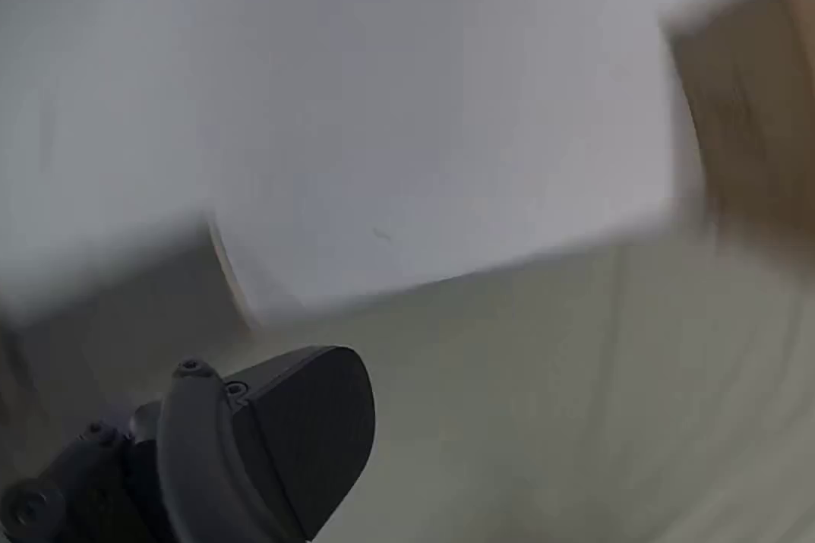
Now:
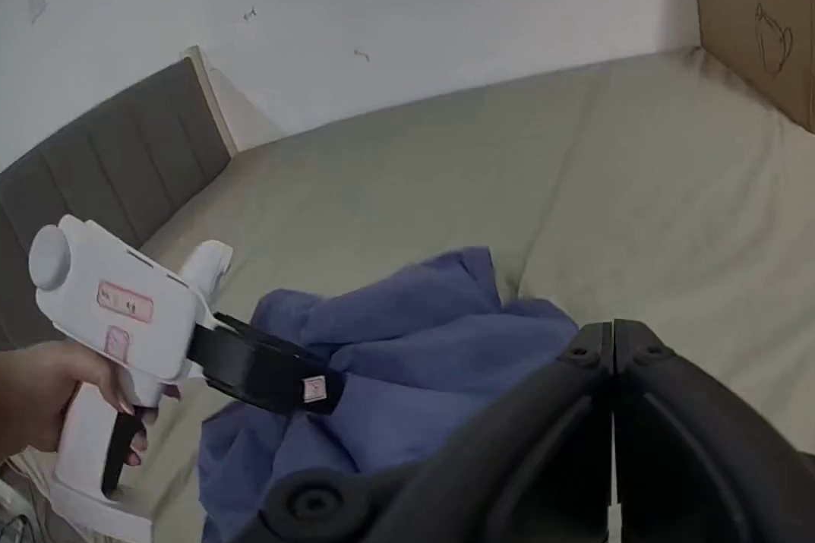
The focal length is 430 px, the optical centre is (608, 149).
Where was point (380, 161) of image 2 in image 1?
[413, 340]
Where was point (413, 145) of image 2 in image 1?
[446, 325]
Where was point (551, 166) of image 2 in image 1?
[595, 351]
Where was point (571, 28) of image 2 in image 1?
[591, 207]
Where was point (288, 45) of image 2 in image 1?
[310, 209]
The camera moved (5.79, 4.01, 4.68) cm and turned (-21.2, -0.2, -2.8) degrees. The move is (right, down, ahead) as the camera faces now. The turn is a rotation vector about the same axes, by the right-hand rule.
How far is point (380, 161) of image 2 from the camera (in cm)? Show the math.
Same point in image 1: (413, 340)
Lens distortion: too large to triangulate
Estimated depth ≈ 76.3 cm
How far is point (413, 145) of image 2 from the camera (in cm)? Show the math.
Same point in image 1: (446, 325)
Lens distortion: too large to triangulate
Estimated depth ≈ 81.1 cm
